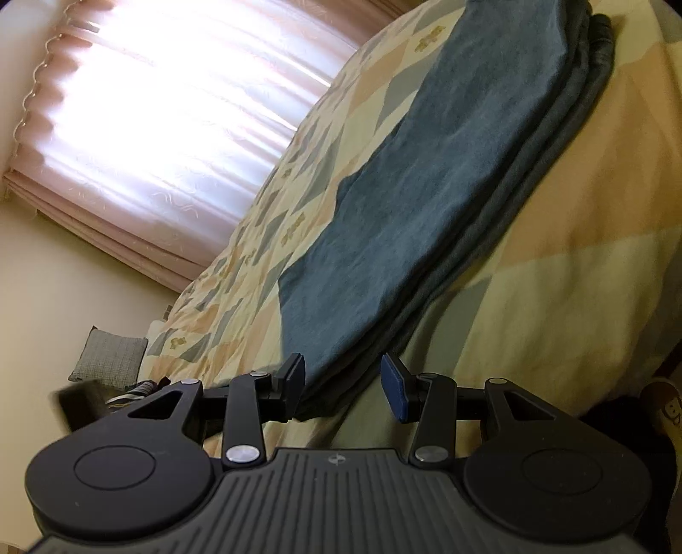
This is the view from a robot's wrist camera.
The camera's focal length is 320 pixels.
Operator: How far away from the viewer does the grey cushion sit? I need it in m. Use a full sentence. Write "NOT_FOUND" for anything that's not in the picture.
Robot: The estimated depth of the grey cushion from the camera is 1.35 m.
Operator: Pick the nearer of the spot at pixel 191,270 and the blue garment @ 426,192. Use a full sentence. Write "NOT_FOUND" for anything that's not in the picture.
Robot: Comparing how far the spot at pixel 191,270 and the blue garment @ 426,192 are from the camera, the nearer is the blue garment @ 426,192.
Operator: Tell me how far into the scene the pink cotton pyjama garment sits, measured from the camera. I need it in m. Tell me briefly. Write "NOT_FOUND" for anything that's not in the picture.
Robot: NOT_FOUND
